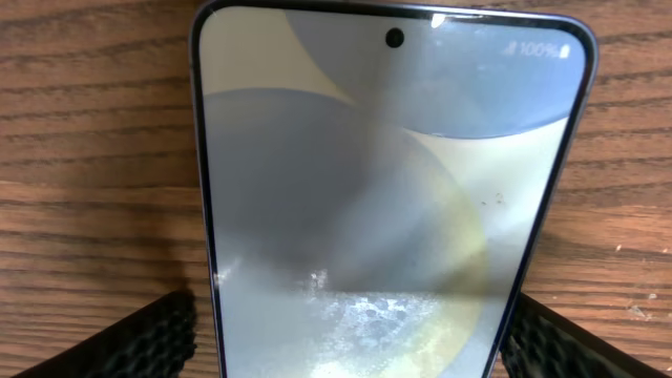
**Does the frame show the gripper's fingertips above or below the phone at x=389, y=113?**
In the frame, the gripper's fingertips are below the phone at x=389, y=113.

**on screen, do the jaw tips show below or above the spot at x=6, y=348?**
The jaw tips appear above the spot at x=6, y=348 in the 2D image.

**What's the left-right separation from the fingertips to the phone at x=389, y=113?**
1.1 centimeters right to line up with the phone at x=389, y=113.

